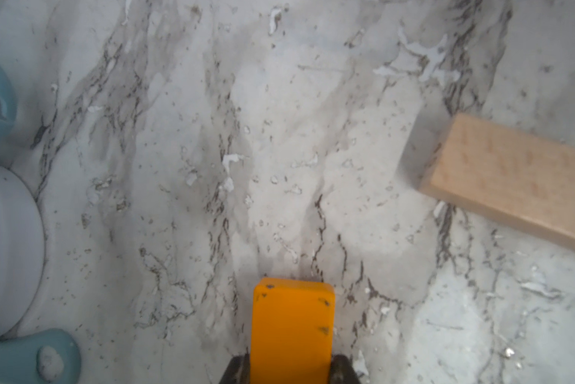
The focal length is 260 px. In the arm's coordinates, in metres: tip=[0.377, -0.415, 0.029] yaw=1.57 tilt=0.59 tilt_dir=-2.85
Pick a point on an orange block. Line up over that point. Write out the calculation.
Orange block: pixel (294, 306)
Going straight down, the gripper lands at: (284, 366)
Error right in the picture: about 0.006 m
Error up in the picture: about 0.024 m
Picture right, in the arm's axes = (cos(yaw), sin(yaw)) = (cos(1.57), sin(1.57)) = (0.001, 1.000)
Picture up, in the arm's axes = (-sin(yaw), cos(yaw)) = (-1.000, 0.001)
Move = error right * picture right + error up * picture up = 0.006 * (0.001, 1.000) + 0.024 * (-1.000, 0.001) = (-0.024, 0.006) m
Target = tip + move = (0.377, -0.415) + (-0.024, 0.006) = (0.353, -0.409) m
Distance to move = sqrt((-0.024)^2 + 0.006^2) = 0.025 m
Already lined up (within 0.02 m)? 0.025 >= 0.02, so no
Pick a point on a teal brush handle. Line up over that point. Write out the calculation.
Teal brush handle: pixel (3, 362)
Going straight down, the gripper lands at: (284, 366)
Error right in the picture: about -0.148 m
Error up in the picture: about -0.012 m
Picture right, in the arm's axes = (cos(yaw), sin(yaw)) = (cos(1.57), sin(1.57)) = (0.001, 1.000)
Picture up, in the arm's axes = (-sin(yaw), cos(yaw)) = (-1.000, 0.001)
Move = error right * picture right + error up * picture up = -0.148 * (0.001, 1.000) + (-0.012) * (-1.000, 0.001) = (0.012, -0.148) m
Target = tip + move = (0.377, -0.415) + (0.012, -0.148) = (0.389, -0.563) m
Distance to move = sqrt(0.012^2 + (-0.148)^2) = 0.148 m
Already lined up (within 0.02 m)? 0.148 >= 0.02, so no
